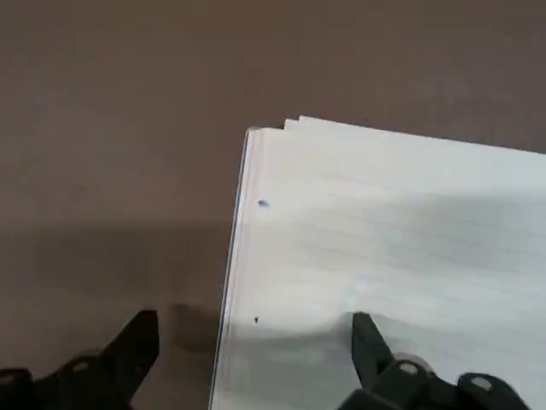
### To line the hand up with the notebook at [414, 231], how far left or right, and how far up or down?
right 2.7 inches, up 1.7 inches

### What is the depth value of the notebook at [414, 231]?
around 5.6 inches

